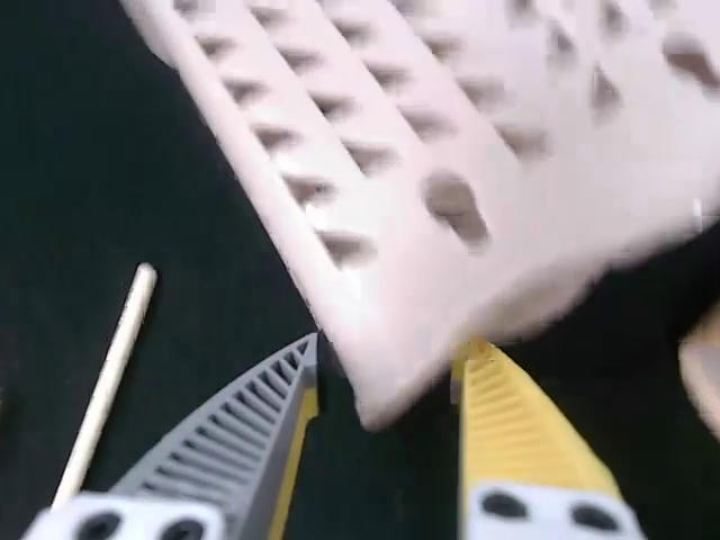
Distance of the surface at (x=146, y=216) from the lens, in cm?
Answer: around 19.9 centimetres
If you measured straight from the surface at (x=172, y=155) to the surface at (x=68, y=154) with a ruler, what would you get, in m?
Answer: around 0.043 metres
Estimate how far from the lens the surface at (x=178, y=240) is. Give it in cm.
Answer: around 19.5 centimetres
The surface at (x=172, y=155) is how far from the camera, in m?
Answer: around 0.208 metres
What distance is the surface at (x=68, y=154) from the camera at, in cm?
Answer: around 20.9 centimetres
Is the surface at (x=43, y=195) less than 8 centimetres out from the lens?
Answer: no
